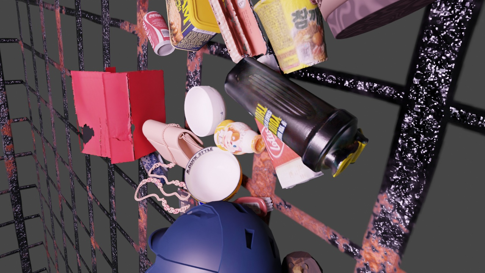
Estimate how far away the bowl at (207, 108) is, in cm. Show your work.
Edges: (204, 85), (204, 136)
Real span parallel to the image plane: about 10.7 cm
Span in pixels = 136 - 85 = 51 px
Focal length: about 350 px
Depth = focal length * real span / span in pixels = 350 * 10.7 / 51 = 73.4 cm
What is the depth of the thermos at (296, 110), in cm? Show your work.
Edges: (228, 73), (357, 159)
Real span parallel to the image plane: about 22.8 cm
Span in pixels = sqrt((357 - 228)^2 + (159 - 73)^2) = 155 px
Depth = focal length * real span / span in pixels = 350 * 22.8 / 155 = 51.5 cm
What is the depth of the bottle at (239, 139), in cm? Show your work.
Edges: (215, 129), (265, 148)
Real span parallel to the image plane: about 10.1 cm
Span in pixels = sqrt((265 - 215)^2 + (148 - 129)^2) = 53 px
Depth = focal length * real span / span in pixels = 350 * 10.1 / 53 = 66.7 cm
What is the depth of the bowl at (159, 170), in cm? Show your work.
Edges: (148, 154), (164, 184)
Real span parallel to the image plane: about 9.1 cm
Span in pixels = sqrt((164 - 148)^2 + (184 - 154)^2) = 34 px
Depth = focal length * real span / span in pixels = 350 * 9.1 / 34 = 93.7 cm
